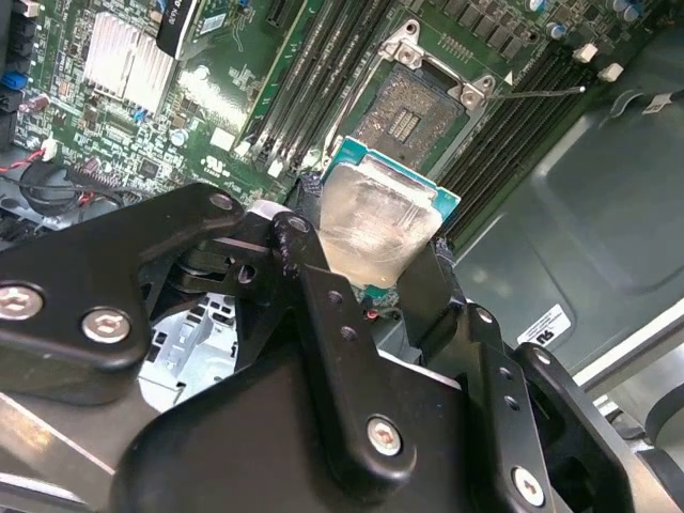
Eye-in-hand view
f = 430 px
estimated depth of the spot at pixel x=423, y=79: 24.8 centimetres
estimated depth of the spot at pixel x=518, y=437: 7.6 centimetres
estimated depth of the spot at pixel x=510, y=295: 25.1 centimetres
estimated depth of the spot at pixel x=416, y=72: 24.6 centimetres
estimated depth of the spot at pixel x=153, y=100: 25.5 centimetres
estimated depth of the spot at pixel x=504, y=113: 25.9 centimetres
